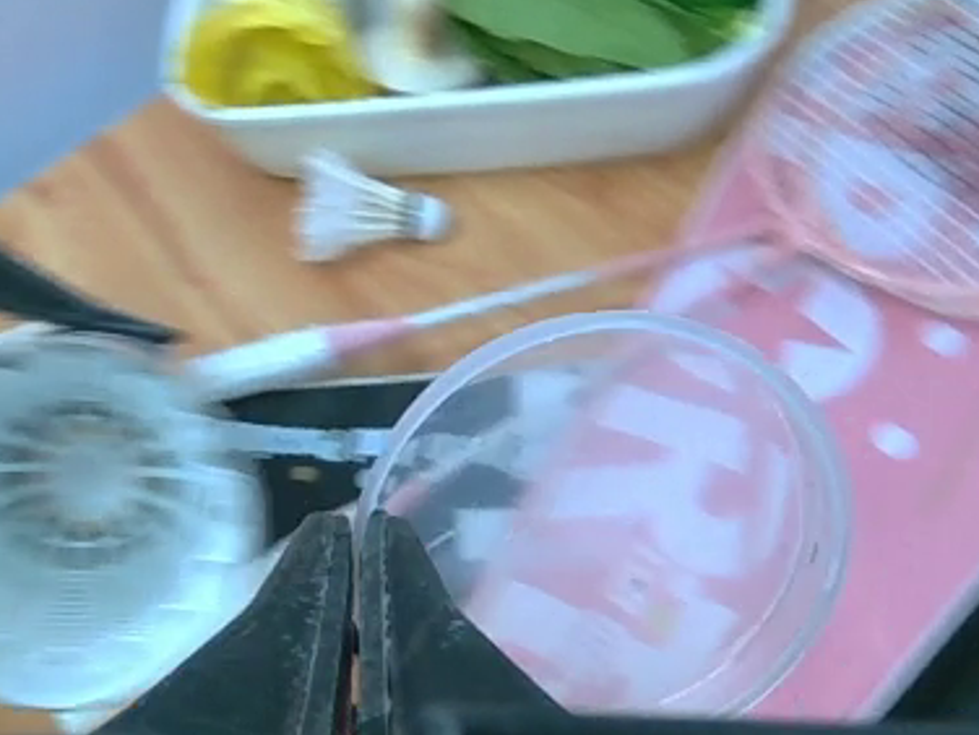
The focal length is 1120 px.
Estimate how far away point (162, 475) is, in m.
0.203
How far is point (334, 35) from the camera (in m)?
0.631
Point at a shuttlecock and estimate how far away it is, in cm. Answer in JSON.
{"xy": [355, 209], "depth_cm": 63.4}
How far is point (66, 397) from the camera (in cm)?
19.8
